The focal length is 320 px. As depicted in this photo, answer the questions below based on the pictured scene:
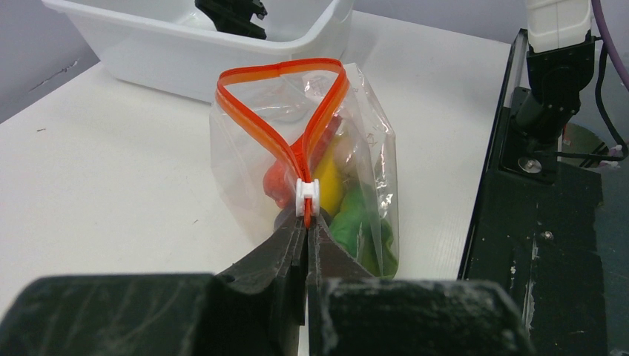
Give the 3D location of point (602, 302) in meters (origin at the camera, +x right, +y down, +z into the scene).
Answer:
(0.292, 0.124, 0.328)

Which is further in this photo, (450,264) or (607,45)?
(607,45)

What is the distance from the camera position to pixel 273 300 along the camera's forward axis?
0.199 feet

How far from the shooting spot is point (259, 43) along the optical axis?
367mm

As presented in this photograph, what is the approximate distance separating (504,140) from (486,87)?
5.27 inches

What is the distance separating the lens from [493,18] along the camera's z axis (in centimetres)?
66.5

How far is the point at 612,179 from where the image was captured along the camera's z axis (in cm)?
42.4

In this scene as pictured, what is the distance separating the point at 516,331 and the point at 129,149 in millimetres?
527

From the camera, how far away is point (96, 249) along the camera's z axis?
0.370 metres

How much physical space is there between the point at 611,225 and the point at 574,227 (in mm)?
47

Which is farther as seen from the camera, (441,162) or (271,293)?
(441,162)

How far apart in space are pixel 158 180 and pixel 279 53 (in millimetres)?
233

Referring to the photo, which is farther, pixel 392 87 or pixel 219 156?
pixel 392 87

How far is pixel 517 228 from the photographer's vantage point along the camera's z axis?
1.251 ft

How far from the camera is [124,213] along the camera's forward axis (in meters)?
0.399

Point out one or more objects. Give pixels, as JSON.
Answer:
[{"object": "white slider", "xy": [305, 196]}]

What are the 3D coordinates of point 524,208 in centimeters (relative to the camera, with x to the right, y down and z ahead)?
(25.7, 3.3, 39.8)

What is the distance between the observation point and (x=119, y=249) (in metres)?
0.370
